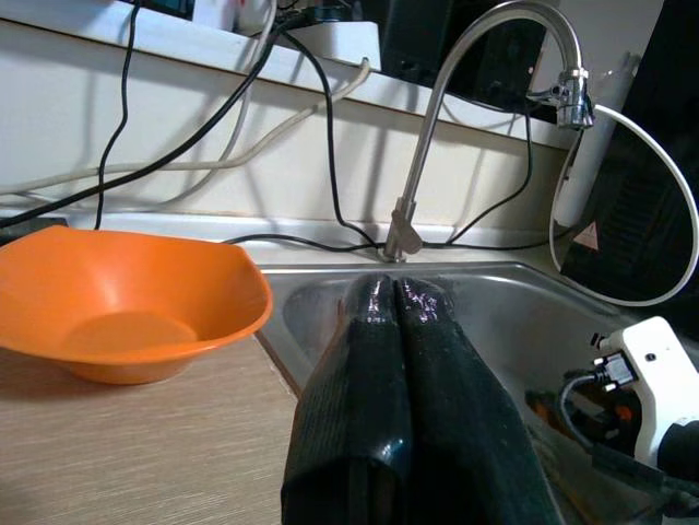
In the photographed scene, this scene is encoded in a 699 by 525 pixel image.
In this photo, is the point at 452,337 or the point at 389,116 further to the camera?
the point at 389,116

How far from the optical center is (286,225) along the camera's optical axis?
1.979 ft

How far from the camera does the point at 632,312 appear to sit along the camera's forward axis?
66.5 centimetres

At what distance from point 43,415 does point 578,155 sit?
2.571 feet

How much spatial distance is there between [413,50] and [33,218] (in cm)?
54.7

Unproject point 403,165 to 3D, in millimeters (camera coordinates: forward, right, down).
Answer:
(668, 75, -151)

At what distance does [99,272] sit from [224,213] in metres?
0.217

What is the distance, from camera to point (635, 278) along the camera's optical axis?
2.171ft

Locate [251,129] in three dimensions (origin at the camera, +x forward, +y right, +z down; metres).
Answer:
(0.526, -0.121, -0.162)

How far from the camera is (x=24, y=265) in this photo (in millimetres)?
311

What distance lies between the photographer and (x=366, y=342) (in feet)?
0.225

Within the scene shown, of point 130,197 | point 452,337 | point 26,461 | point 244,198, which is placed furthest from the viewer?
point 244,198

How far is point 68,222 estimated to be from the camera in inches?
17.12

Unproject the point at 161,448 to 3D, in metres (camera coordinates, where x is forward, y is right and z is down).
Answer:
(0.247, -0.108, 0.102)

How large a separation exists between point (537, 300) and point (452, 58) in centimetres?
38.1

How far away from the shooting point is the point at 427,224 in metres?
0.748

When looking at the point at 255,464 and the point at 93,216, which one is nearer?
the point at 255,464

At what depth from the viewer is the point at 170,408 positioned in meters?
0.278

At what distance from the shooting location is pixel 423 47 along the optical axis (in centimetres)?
67.7

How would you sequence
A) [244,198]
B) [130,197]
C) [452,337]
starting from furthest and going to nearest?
[244,198]
[130,197]
[452,337]

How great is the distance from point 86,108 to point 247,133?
16.6 cm

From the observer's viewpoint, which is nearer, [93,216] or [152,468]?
[152,468]

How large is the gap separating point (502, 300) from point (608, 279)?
169mm
